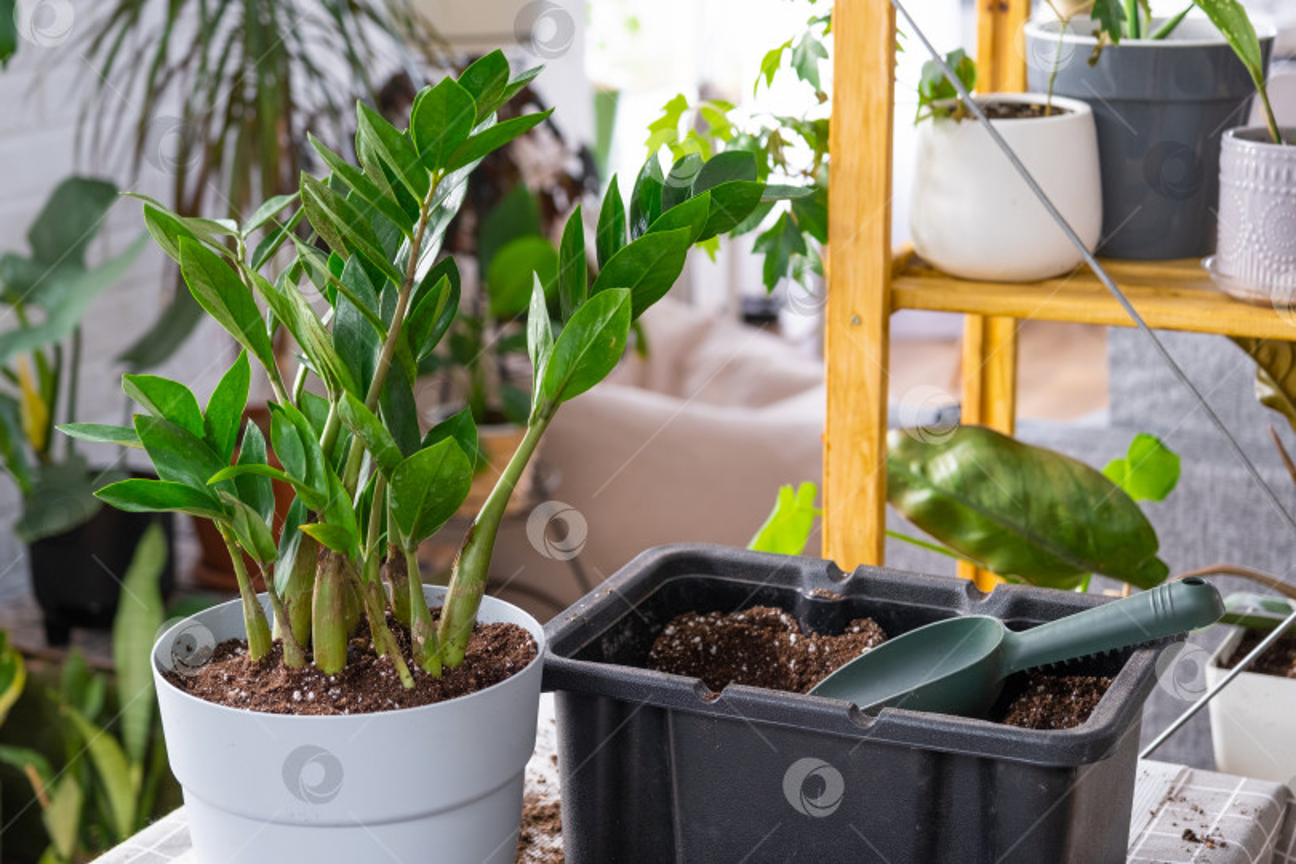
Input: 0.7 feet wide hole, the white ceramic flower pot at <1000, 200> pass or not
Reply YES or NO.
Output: YES.
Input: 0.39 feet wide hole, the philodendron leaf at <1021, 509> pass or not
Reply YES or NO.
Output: YES.
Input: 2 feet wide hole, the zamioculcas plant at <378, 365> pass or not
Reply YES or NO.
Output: YES.
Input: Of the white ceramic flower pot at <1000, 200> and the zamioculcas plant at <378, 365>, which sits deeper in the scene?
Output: white ceramic flower pot
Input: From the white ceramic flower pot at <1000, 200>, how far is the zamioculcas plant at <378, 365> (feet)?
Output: 1.7
